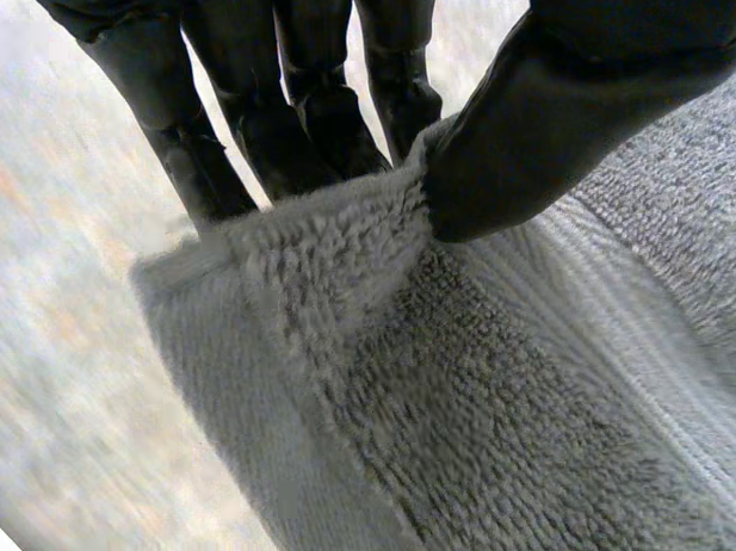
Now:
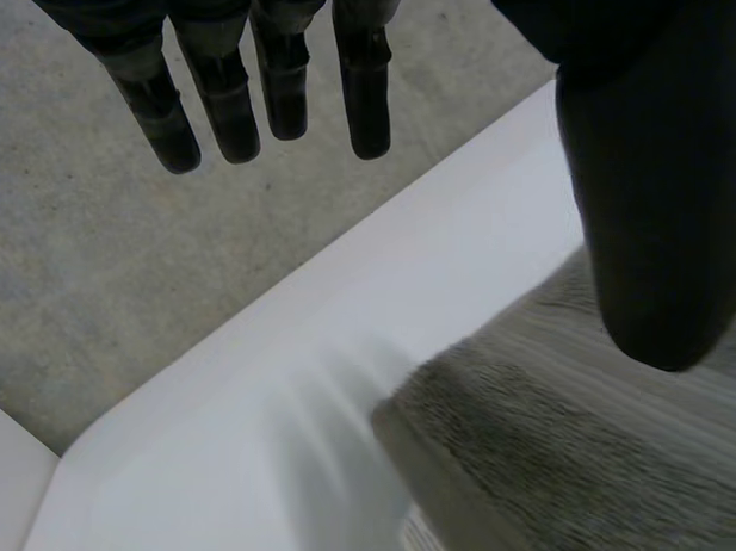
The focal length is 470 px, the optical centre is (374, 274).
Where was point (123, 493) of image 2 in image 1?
out of view
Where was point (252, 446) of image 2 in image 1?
out of view
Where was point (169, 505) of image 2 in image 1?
out of view
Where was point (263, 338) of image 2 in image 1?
out of view
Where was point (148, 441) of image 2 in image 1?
out of view
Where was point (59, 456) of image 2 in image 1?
out of view
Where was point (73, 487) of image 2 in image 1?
out of view
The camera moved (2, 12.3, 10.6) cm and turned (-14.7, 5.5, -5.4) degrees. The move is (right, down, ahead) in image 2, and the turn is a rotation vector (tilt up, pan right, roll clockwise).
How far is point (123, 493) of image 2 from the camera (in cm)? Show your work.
In image 1: out of view, so can't triangulate
Depth ≈ 35.6 cm
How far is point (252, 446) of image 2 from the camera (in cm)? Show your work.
In image 1: out of view, so can't triangulate
Depth ≈ 31.9 cm
